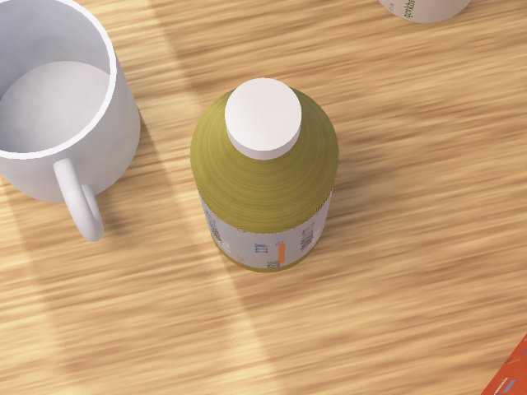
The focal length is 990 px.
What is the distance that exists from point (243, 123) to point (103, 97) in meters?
0.207

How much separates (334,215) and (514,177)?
10.5 centimetres

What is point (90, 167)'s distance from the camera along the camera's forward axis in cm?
51.9

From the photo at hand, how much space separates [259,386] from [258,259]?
0.074 meters

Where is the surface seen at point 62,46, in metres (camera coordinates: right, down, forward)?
(-0.113, -0.085, 0.558)

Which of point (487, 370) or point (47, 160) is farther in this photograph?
point (487, 370)

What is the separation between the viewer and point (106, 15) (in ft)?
1.938

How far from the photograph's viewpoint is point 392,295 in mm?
549

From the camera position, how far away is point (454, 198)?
0.562 m

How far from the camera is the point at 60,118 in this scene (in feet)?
1.875

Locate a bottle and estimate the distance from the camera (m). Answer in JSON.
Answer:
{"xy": [264, 174], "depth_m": 0.410}

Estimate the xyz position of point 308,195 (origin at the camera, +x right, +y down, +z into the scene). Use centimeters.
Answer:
(1.9, -0.1, 42.8)

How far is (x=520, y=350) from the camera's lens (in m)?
0.519

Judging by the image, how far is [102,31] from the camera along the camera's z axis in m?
0.492

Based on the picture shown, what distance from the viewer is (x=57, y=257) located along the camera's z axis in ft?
1.824

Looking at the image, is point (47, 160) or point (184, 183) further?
point (184, 183)

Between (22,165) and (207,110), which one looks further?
(22,165)

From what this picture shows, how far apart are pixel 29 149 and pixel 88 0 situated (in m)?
0.098
